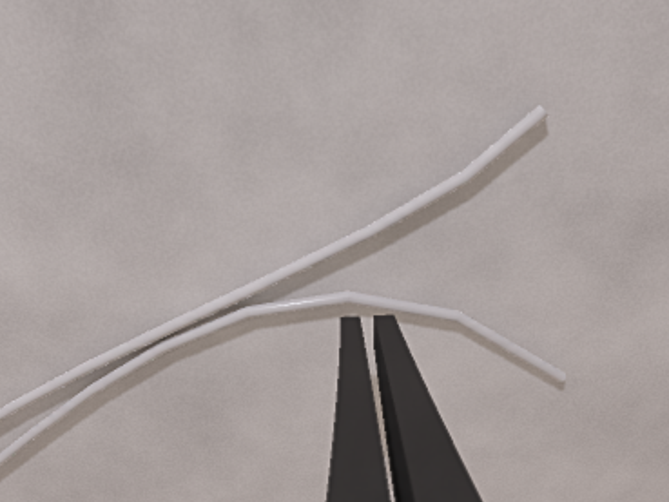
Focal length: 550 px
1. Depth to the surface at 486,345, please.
166 mm
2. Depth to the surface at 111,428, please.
176 mm
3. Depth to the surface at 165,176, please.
133 mm
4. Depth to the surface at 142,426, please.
176 mm
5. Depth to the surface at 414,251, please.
148 mm
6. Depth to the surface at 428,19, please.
117 mm
